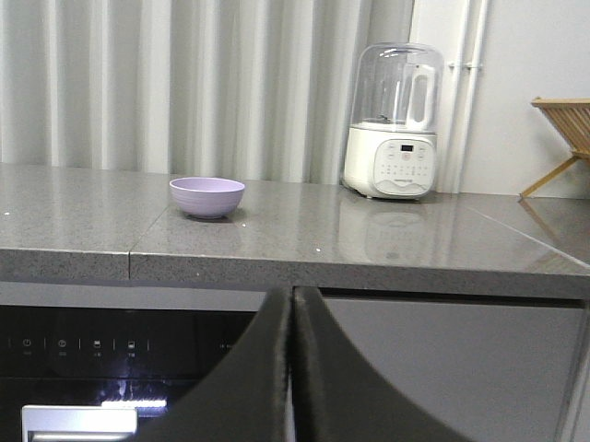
Should a rope on the bowl at 201,197 be pulled rightwards to centre it in the frame?
yes
Where should a robot be, right or left of the bowl at 201,197, to push it away from the side edge of the picture it's nearest?
left
